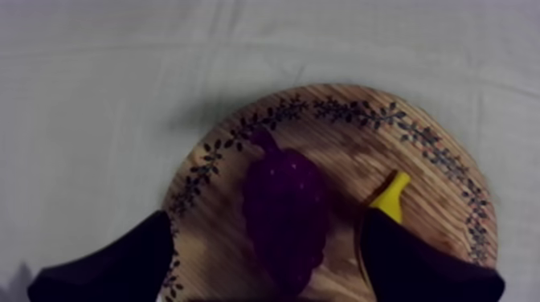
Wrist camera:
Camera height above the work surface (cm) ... 26
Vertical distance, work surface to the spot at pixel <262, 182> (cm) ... 5
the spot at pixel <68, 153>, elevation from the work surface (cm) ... 0
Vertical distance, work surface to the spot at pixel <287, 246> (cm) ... 4
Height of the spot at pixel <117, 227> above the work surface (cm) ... 0
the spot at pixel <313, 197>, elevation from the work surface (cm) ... 4
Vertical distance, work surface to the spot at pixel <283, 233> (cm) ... 5
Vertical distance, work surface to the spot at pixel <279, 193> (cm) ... 5
